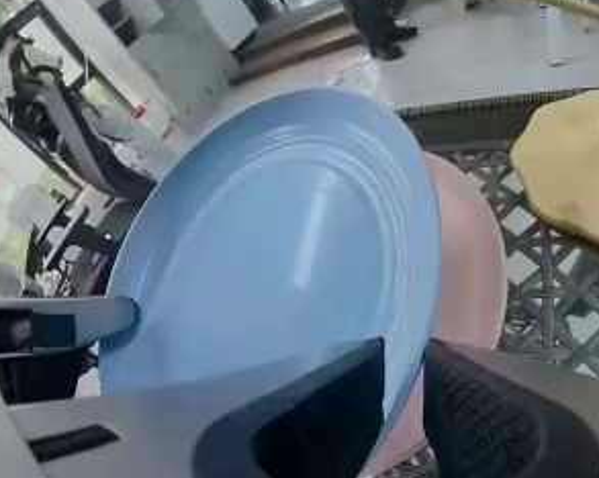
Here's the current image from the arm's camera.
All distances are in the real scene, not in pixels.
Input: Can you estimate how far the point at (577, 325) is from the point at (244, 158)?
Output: 237 millimeters.
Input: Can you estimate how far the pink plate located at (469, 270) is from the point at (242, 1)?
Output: 3859 millimeters.
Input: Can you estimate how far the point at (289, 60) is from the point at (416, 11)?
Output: 1156 millimeters.
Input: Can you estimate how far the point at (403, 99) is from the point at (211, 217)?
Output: 1482 millimeters.
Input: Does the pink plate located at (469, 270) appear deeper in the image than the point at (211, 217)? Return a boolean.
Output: False
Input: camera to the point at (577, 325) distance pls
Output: 138 millimeters.
